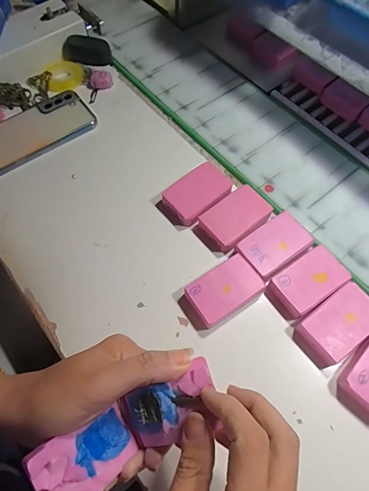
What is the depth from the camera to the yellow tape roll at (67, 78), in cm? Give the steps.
Edge pixels: (45, 70), (83, 70)
Real span across the view ≈ 5.2 cm
Span in pixels = 83 - 45 = 38 px
Focal length ≈ 340 px
Depth = focal length × real span / span in pixels = 340 × 5.2 / 38 = 46.5 cm
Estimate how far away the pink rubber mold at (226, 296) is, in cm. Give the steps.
Edge pixels: (186, 316), (254, 270)
Real span across the view ≈ 7.9 cm
Span in pixels = √((254 - 186)² + (316 - 270)²) = 82 px
Depth = focal length × real span / span in pixels = 340 × 7.9 / 82 = 32.8 cm
